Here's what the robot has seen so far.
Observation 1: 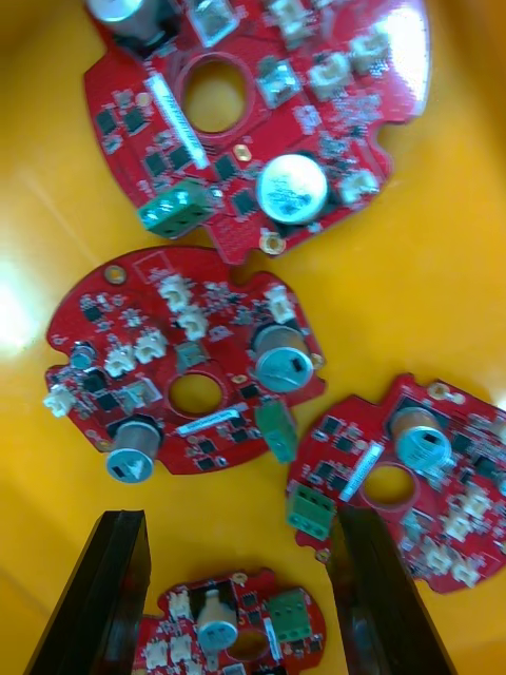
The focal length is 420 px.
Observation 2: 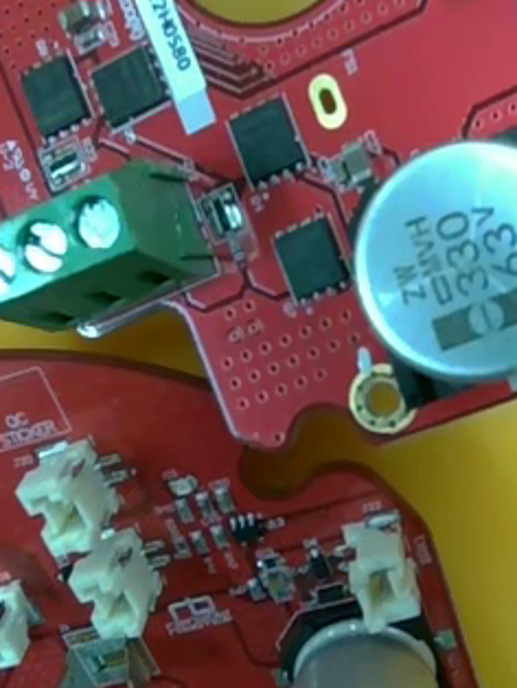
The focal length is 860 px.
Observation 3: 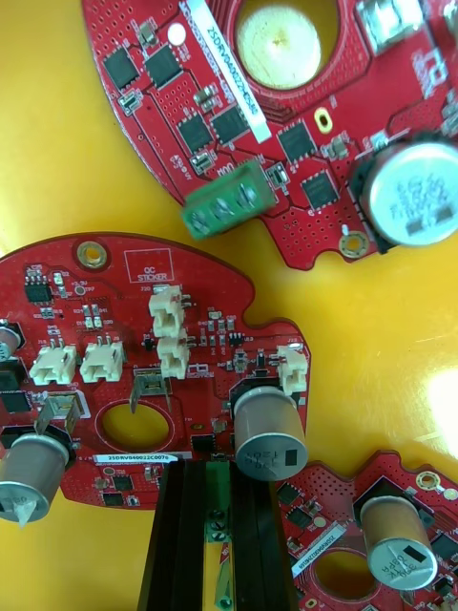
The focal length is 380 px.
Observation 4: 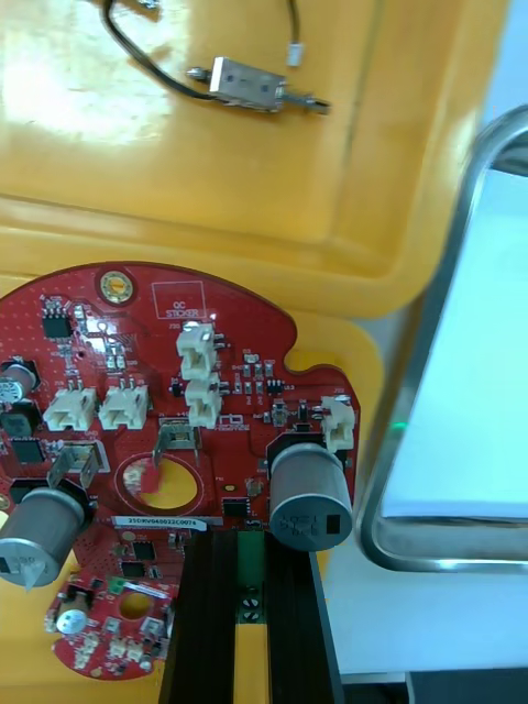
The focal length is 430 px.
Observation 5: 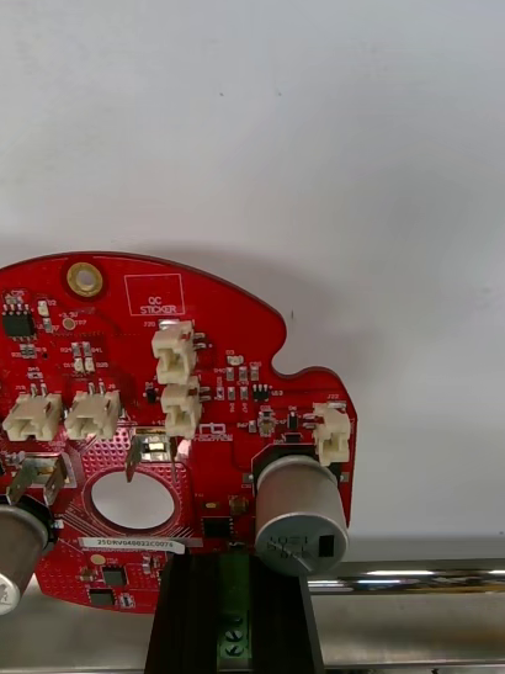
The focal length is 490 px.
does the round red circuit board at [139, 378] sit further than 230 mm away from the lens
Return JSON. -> {"answer": false}
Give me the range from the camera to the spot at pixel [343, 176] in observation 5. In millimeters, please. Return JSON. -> {"answer_mm": 106}
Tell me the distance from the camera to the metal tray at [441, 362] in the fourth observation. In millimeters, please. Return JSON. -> {"answer_mm": 248}
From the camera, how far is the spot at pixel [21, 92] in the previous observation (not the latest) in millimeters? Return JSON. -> {"answer_mm": 177}
